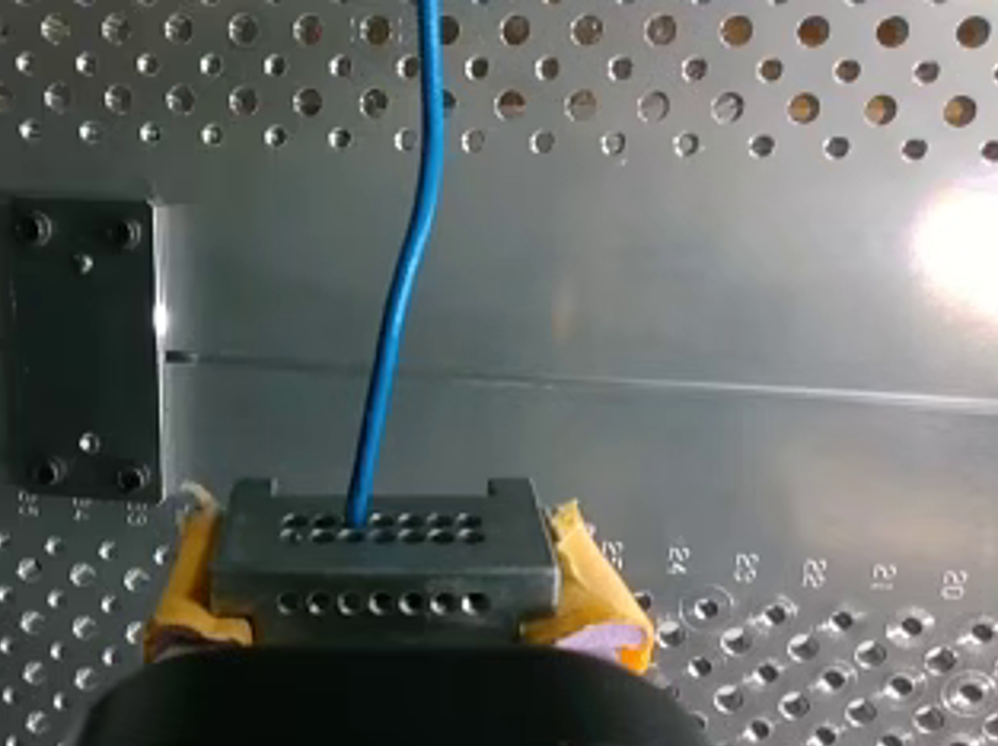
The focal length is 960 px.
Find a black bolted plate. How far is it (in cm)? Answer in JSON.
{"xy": [81, 342], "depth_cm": 31.5}
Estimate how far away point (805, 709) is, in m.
0.307
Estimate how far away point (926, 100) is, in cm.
25.9
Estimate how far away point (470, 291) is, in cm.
29.3
